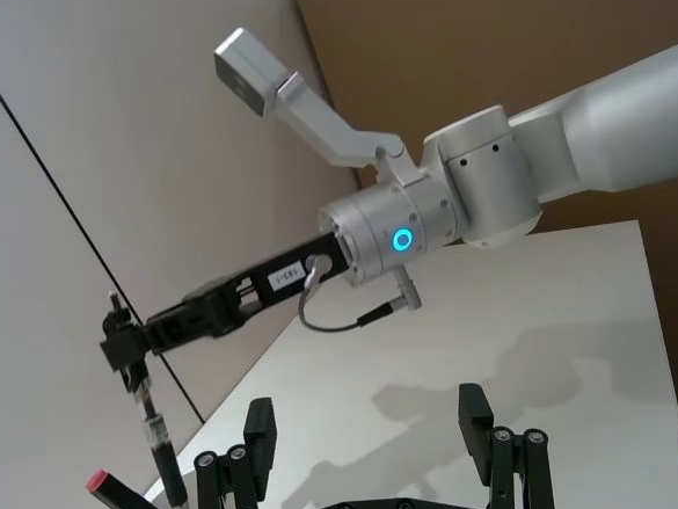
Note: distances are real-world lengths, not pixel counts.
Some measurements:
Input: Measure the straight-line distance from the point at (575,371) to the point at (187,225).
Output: 47 cm
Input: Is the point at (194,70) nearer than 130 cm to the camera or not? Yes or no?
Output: Yes
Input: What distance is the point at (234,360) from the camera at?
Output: 62 cm
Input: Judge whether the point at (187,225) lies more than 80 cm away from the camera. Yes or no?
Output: No
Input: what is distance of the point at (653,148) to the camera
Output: 26 cm
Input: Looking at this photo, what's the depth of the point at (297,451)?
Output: 47 cm
